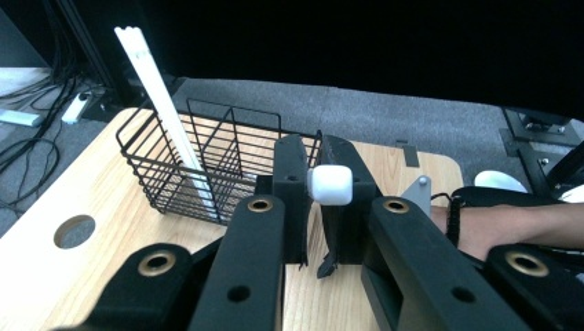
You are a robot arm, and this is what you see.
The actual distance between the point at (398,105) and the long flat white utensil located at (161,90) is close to 141.0 cm.
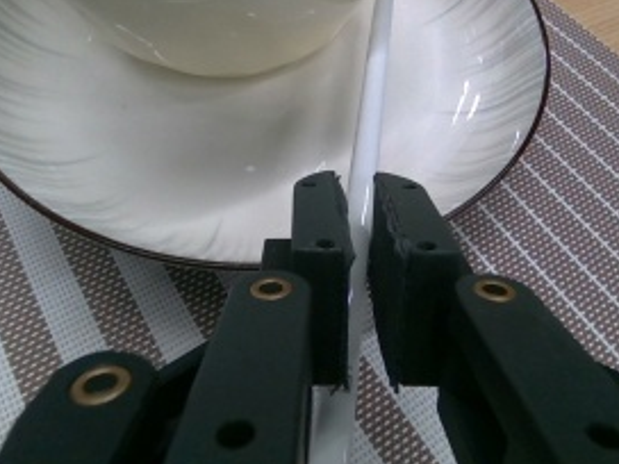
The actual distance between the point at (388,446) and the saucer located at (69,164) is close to 11.8 cm.
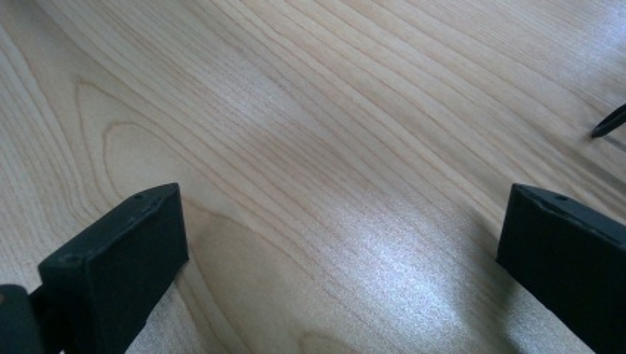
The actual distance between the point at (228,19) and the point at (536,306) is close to 15.6 cm.
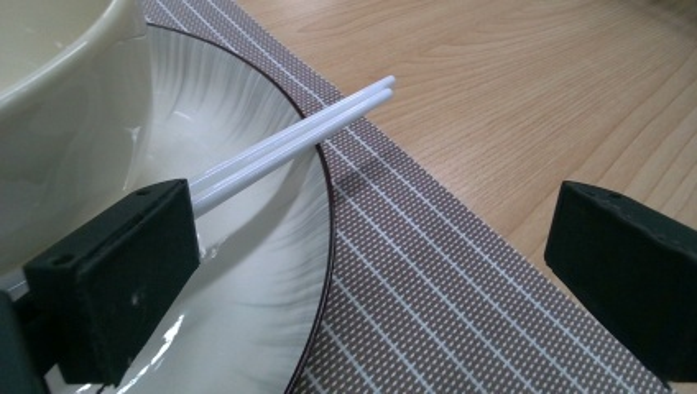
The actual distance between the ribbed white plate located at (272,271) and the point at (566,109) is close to 18.1 cm.
